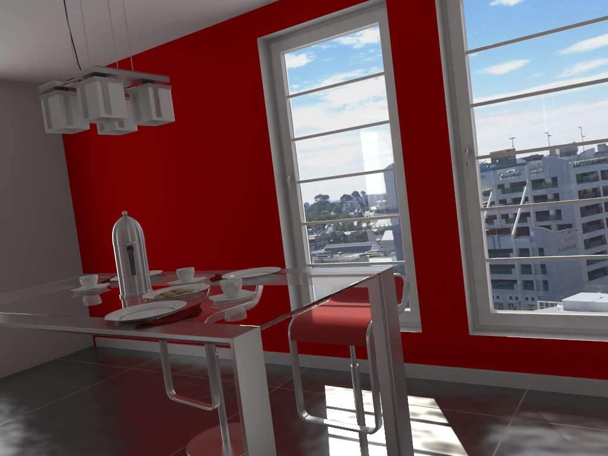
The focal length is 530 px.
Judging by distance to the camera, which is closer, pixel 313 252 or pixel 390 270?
pixel 390 270

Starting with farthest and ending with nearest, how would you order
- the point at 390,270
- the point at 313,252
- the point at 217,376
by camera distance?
the point at 313,252, the point at 217,376, the point at 390,270

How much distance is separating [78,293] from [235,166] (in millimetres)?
2178

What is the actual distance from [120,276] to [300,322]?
0.83 metres

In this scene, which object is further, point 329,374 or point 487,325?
point 329,374

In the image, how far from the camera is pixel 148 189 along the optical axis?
4574mm

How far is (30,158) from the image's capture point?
192 inches

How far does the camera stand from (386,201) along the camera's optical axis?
3500 mm

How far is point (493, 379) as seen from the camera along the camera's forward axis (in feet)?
10.2

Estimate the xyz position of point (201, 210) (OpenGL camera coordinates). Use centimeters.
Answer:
(-83, 14, -426)

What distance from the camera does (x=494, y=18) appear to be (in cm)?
300

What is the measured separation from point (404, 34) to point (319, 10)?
0.64m

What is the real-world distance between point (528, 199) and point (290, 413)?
185 centimetres

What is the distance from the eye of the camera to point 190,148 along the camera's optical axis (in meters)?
4.24

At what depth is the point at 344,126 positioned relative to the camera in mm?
3601

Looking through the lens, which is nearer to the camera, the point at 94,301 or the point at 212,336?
the point at 212,336

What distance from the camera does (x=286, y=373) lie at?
379 centimetres

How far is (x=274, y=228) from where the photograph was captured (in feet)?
12.7

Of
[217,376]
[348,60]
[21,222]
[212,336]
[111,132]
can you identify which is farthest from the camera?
[21,222]

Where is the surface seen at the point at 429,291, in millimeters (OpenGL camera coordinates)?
(783, -394, -3281)

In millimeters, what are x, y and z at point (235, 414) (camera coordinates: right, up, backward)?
(-412, -1122, -3163)

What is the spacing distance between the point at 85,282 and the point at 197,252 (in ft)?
7.68

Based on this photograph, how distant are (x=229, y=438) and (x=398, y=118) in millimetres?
2154
